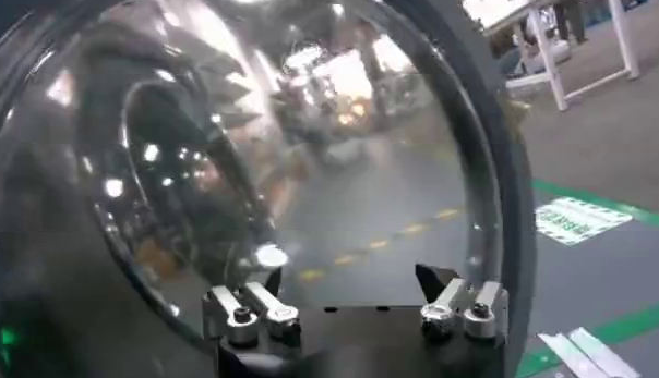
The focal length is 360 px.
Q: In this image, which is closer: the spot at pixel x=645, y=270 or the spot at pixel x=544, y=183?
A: spot at pixel x=645, y=270
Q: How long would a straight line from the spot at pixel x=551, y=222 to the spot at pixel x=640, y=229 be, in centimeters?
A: 28.5
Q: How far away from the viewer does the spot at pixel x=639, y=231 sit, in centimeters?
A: 101.0
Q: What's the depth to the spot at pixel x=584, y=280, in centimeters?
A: 91.9
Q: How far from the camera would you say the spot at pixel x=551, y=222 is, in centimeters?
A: 129.0
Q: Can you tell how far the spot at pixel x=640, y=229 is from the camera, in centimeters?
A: 102.0
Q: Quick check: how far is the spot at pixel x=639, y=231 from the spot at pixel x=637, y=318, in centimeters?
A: 39.1
